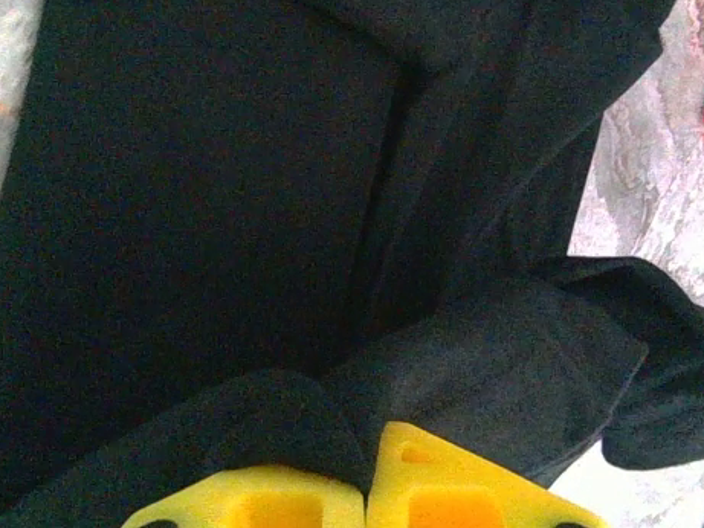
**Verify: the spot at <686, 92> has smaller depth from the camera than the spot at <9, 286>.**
No

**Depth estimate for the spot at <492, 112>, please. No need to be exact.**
217 mm

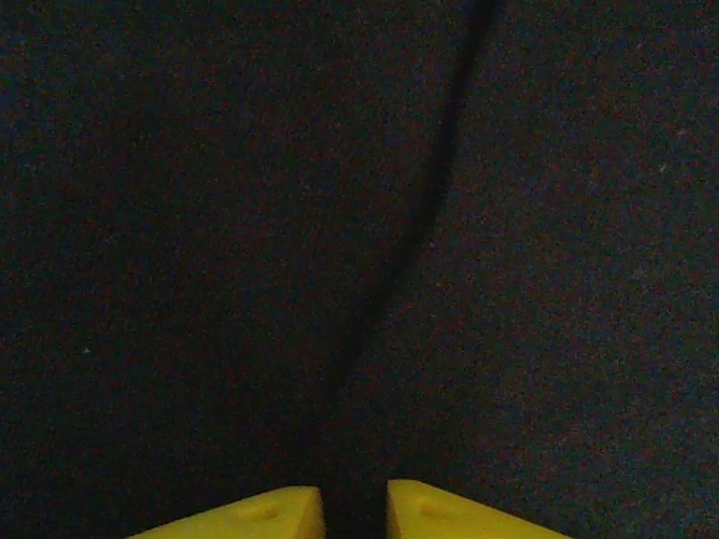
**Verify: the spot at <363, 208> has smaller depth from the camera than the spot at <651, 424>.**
Yes

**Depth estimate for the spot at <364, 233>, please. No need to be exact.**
86 mm

